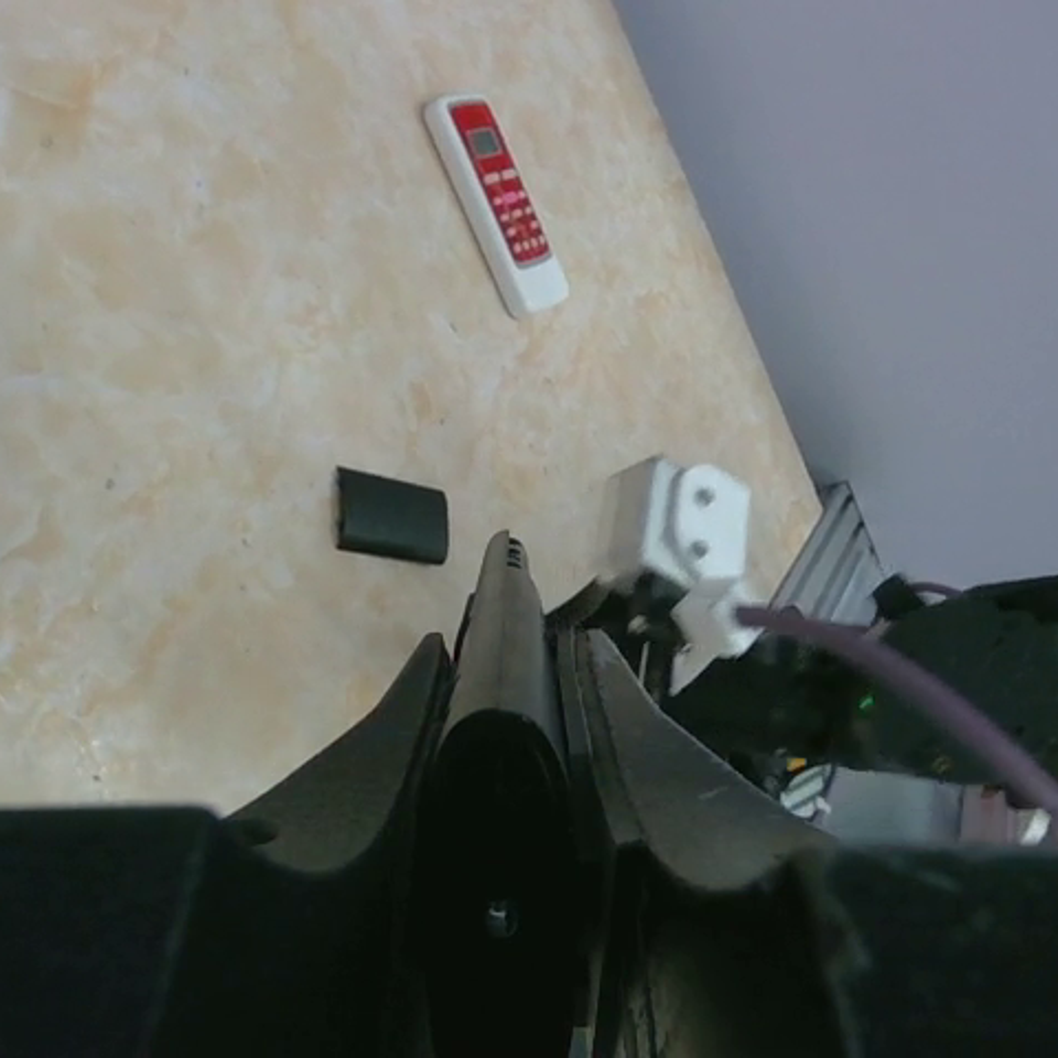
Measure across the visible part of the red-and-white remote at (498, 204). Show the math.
Physical size ≈ 13.2 cm
Opposite edges: (450, 96), (544, 307)
Size in the image = √((544 - 450)² + (307 - 96)²) = 231 px
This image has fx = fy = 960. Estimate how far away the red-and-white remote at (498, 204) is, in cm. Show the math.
Depth = focal length × physical size / size in the image = 960 × 13.2 / 231 = 54.9 cm
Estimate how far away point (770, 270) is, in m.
0.866
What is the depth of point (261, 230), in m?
0.440
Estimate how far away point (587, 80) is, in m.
0.710
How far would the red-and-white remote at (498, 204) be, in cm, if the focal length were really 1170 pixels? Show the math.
Depth = focal length × physical size / size in the image = 1170 × 13.2 / 231 = 66.9 cm
